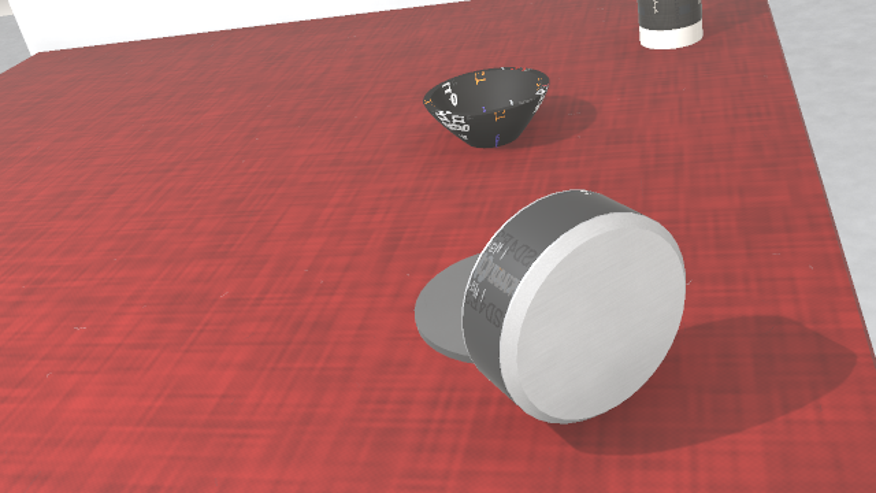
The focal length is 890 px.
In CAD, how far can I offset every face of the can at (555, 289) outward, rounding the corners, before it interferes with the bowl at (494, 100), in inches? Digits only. 8.1
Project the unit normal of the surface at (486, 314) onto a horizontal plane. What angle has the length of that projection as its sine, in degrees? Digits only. 67
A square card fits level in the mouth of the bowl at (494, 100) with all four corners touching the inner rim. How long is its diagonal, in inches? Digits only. 2.9
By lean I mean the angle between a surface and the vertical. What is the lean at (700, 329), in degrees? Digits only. 90
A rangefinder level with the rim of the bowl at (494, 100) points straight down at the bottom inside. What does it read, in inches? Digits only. 1.2
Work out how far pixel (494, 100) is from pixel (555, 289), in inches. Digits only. 13.1
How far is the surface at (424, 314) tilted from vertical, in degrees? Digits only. 90
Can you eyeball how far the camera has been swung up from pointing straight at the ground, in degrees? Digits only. 61
